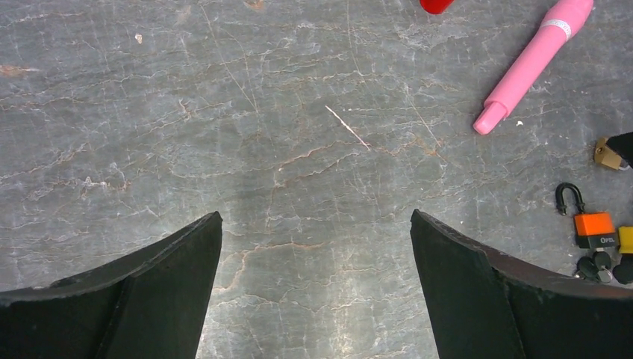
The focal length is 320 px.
If this image is rotated 90 degrees counterclockwise, would the orange padlock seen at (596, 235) end up above or below the gripper? above
For a narrow frame that holds only half the photo, left or right, which half should go in so the orange padlock is included? right
